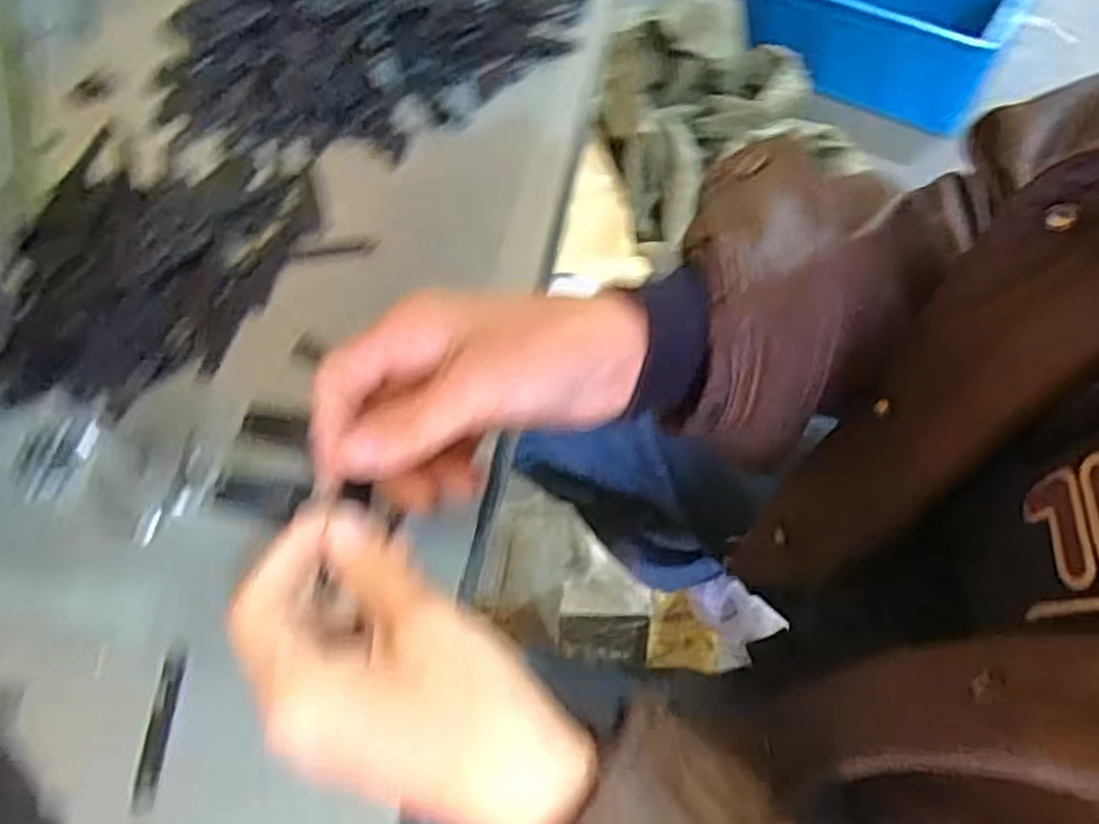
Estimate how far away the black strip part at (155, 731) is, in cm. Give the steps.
Opposite edges: (178, 649), (138, 814)
Physical span ~ 6.5 cm
Span in pixels = sqrt((178 - 138)**2 + (814 - 649)**2) = 170 px
Focal length ~ 800 px
Distance = focal length * physical span / span in pixels = 800 * 6.5 / 170 = 30.6 cm
